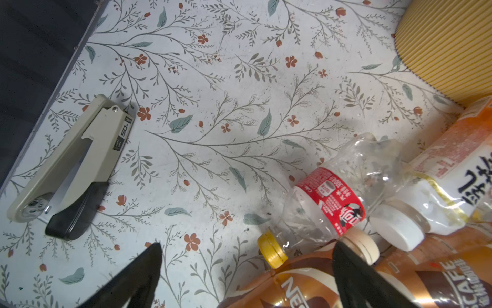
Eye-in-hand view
Which half of the frame is the better place to drop a tool that must not touch the grey stapler, right or left?
[A] right
[B] left

A

Should a centred tool travel towards or away from the right side of the frame to grab the grey stapler?
[A] away from
[B] towards

A

